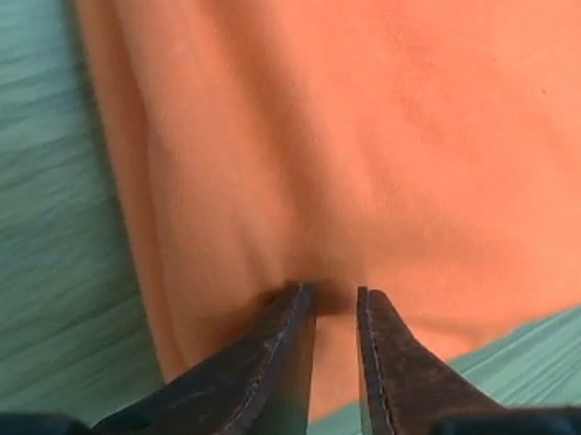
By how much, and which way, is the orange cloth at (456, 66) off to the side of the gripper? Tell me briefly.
2.9 centimetres right to line up with the orange cloth.
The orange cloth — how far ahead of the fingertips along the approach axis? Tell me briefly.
Estimated 4.3 centimetres.
